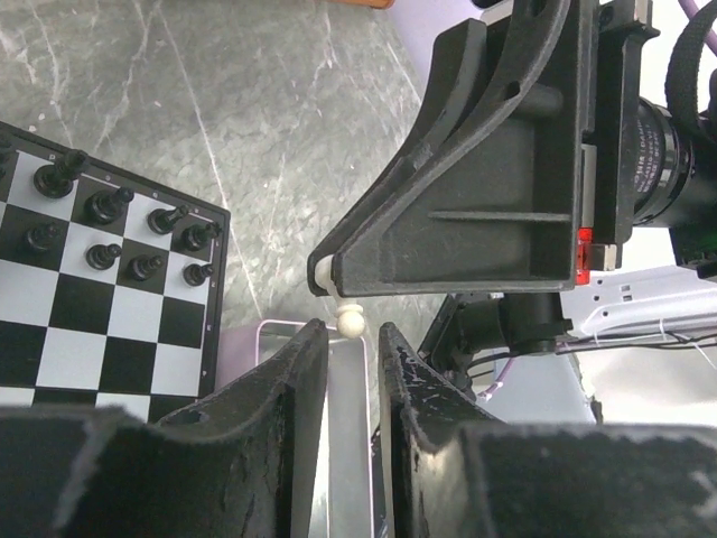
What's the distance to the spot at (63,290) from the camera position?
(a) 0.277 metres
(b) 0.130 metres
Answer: (a)
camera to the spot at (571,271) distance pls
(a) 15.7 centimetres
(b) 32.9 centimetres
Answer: (a)
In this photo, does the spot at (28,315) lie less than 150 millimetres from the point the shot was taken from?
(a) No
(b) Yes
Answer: (a)
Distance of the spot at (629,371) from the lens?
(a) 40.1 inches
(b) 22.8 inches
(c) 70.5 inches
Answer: (a)
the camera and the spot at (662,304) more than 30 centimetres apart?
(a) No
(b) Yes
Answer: (b)
